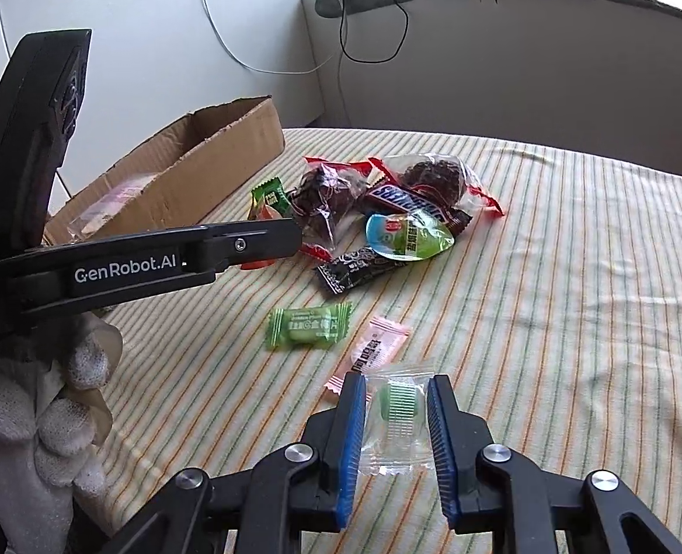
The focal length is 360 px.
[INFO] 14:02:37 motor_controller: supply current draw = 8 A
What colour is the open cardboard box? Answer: Light brown
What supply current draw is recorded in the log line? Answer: The recorded supply current draw is 8 A.
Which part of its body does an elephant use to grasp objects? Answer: An elephant uses its trunk to grasp objects.
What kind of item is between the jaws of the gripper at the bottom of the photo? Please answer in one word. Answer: Candy
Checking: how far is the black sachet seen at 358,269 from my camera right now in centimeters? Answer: about 20.9 cm
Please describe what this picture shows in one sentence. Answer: The picture shows gripper devices above a striped cloth on which assorted wrapped sweets are scattered, with an open cardboard box nearby.
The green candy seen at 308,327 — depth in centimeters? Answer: about 18.9 cm
